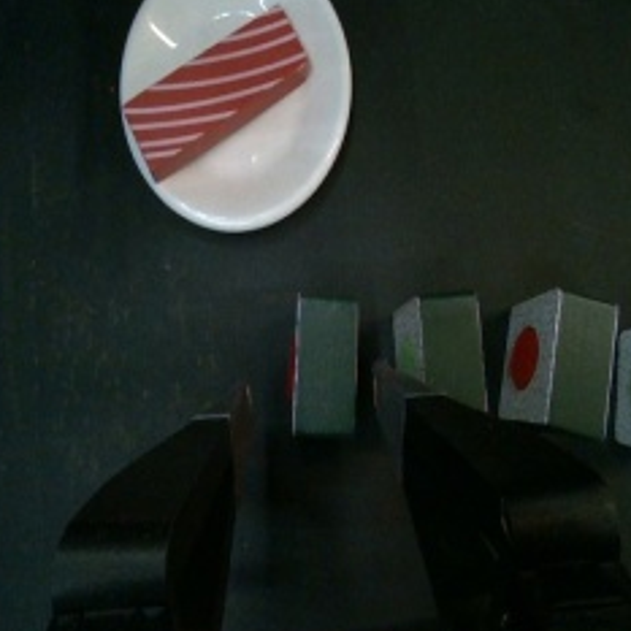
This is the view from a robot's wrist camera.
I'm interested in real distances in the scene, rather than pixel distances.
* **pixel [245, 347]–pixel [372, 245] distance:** 2.6 inches
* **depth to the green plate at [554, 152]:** green plate not found
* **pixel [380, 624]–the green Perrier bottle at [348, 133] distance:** not visible
